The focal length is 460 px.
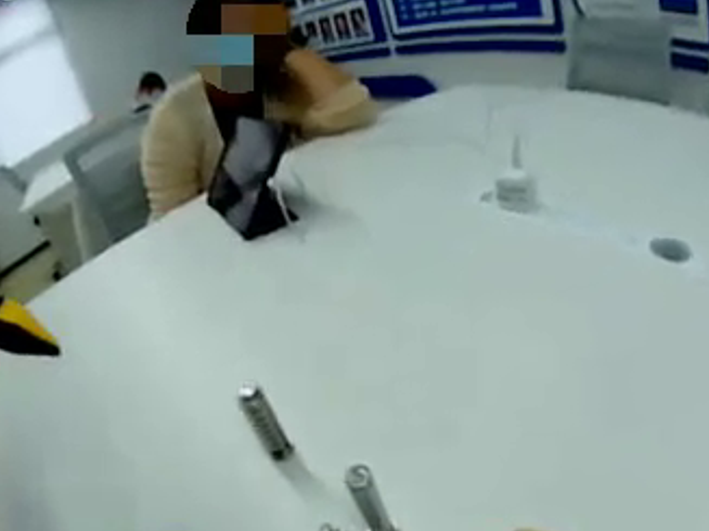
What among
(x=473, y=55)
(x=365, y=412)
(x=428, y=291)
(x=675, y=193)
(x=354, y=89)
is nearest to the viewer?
(x=365, y=412)

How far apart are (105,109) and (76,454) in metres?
4.453

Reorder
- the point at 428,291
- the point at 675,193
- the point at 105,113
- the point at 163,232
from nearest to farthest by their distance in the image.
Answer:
1. the point at 428,291
2. the point at 675,193
3. the point at 163,232
4. the point at 105,113

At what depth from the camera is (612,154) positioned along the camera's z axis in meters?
0.545

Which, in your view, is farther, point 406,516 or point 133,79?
point 133,79

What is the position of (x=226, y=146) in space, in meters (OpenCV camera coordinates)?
(-0.201, -0.194, 0.690)

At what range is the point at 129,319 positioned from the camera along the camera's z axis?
0.458 m

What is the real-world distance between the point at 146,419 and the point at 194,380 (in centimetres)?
5.1

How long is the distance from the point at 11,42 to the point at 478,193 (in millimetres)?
4598

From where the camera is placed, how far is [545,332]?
297 millimetres

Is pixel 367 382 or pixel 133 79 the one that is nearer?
pixel 367 382

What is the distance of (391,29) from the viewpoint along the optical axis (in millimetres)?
2641

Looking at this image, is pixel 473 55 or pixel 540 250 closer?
pixel 540 250

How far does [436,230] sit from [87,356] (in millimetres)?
389

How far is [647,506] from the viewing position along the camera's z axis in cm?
17.0

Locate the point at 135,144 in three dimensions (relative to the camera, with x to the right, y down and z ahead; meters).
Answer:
(-0.649, -0.382, 1.225)

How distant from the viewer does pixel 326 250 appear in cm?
47.3

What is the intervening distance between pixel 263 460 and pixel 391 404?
0.290 feet

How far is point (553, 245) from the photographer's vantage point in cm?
38.7

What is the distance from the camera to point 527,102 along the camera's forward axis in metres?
0.843

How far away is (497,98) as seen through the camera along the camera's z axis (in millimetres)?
916

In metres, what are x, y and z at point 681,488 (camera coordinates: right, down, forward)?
(0.172, 0.109, 0.170)

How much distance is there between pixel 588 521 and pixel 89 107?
15.435 feet
